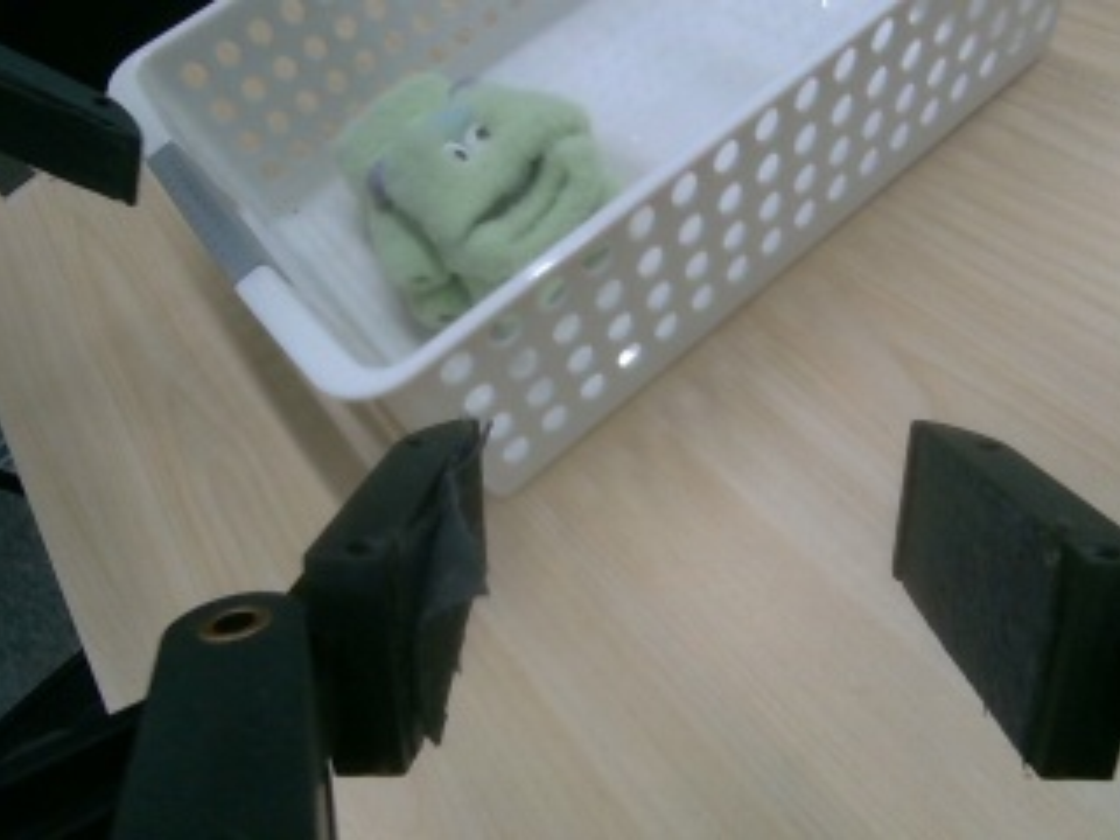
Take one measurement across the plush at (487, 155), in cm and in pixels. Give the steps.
Actual span ≈ 8.3 cm
Edges: (372, 241), (561, 102)
Apparent span = sqrt((561 - 372)^2 + (241 - 102)^2) = 235 px
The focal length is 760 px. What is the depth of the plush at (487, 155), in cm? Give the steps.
Distance from the camera = focal length * actual span / apparent span = 760 * 8.3 / 235 = 26.8 cm
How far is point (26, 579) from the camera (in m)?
1.139
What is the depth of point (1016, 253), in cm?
24.5
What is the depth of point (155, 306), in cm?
33.3
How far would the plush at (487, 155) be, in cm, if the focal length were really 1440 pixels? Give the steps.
Distance from the camera = focal length * actual span / apparent span = 1440 * 8.3 / 235 = 50.9 cm
